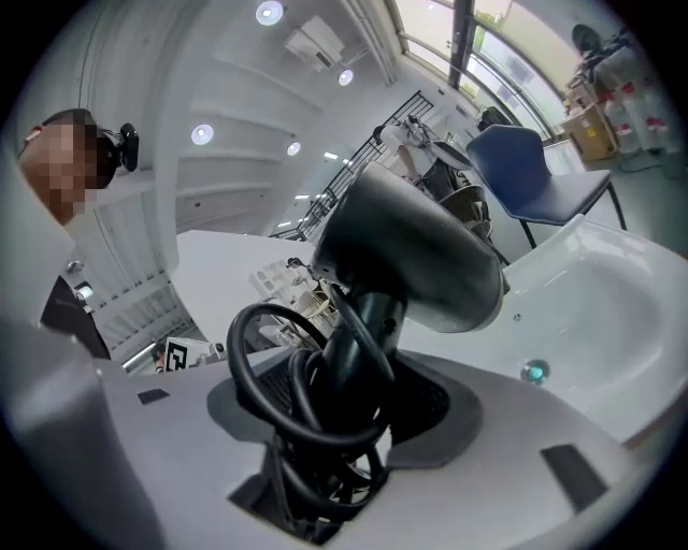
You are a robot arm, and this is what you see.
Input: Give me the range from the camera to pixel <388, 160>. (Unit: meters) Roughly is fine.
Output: 4.70 meters
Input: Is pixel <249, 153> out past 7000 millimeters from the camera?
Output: no
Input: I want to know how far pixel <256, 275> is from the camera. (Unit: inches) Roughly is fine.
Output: 135 inches
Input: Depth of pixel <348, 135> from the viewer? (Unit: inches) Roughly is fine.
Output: 214 inches
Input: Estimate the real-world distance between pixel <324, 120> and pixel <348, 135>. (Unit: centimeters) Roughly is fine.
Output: 120 centimeters
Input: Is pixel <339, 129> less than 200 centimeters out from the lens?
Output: no
